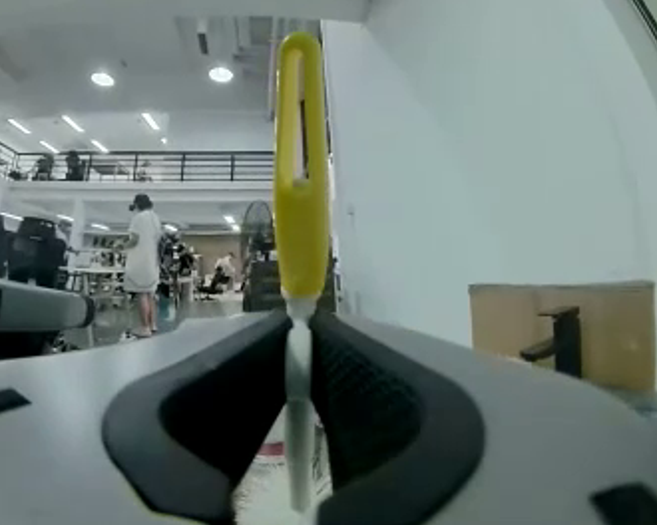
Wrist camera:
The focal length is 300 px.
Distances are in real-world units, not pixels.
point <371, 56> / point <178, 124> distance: 15.6 ft.
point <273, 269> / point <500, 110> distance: 4.4 ft.
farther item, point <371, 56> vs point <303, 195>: Point <371, 56>.
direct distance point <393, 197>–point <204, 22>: 15.6 ft.
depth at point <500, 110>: 2.5 ft.
